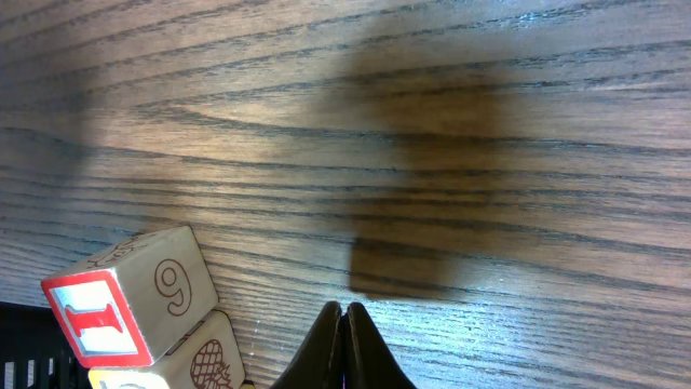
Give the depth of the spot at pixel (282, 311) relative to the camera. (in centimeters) 11.5
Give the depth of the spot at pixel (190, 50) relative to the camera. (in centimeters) 9.8
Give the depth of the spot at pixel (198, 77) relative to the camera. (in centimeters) 10.0
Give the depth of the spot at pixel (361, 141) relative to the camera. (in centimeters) 9.2
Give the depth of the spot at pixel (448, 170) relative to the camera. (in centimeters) 8.8
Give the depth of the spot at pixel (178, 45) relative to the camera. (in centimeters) 9.8
